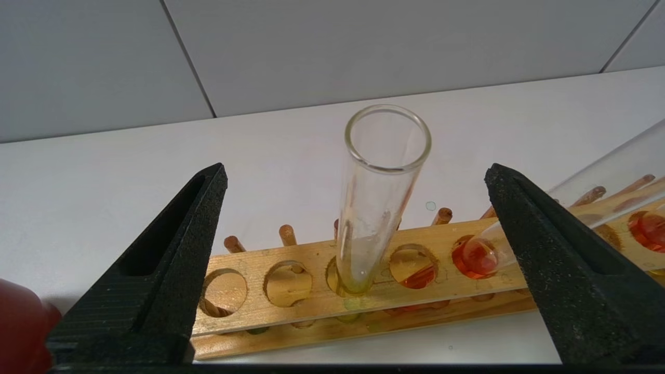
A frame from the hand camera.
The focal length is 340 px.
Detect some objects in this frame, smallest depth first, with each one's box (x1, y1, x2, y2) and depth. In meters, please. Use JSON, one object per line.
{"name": "clear glass test tube", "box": [336, 105, 431, 295], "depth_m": 0.079}
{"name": "red object", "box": [451, 238, 497, 279], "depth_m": 0.152}
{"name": "wooden test tube rack", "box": [192, 186, 665, 359], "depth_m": 0.156}
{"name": "red object", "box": [629, 212, 665, 253], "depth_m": 0.160}

